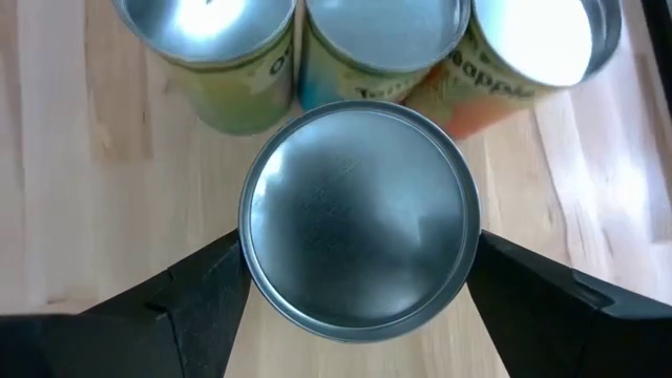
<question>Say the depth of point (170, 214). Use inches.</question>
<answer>9.7 in, roughly.</answer>
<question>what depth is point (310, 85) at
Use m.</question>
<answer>Approximately 0.176 m.</answer>
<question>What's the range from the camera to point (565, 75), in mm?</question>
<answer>Its depth is about 139 mm.</answer>
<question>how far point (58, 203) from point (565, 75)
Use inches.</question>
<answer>That's roughly 12.2 in.</answer>
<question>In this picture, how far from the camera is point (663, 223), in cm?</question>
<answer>About 29.2 cm.</answer>
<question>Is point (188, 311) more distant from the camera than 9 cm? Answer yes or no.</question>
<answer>no</answer>
